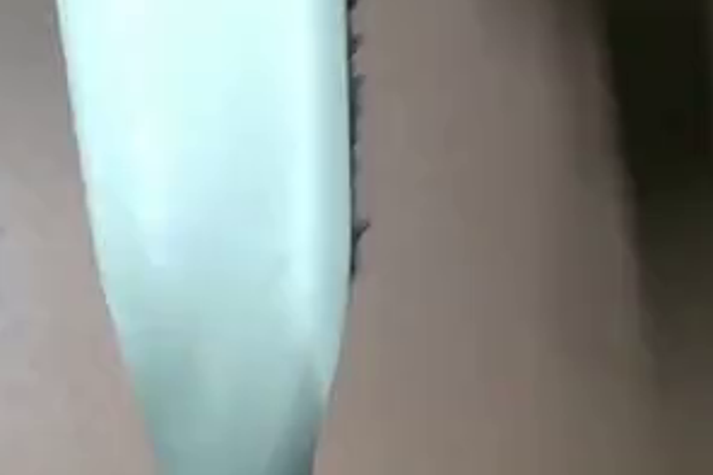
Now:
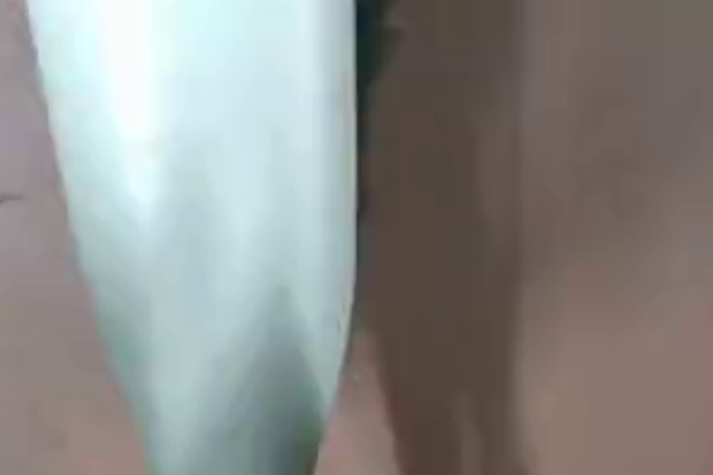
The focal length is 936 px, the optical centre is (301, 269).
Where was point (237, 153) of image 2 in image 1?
moved
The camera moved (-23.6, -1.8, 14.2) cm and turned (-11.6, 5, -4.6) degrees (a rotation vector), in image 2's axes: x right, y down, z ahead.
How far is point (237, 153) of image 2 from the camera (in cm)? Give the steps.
Match in image 1: it moved, so can't triangulate
Estimated depth: about 9.8 cm
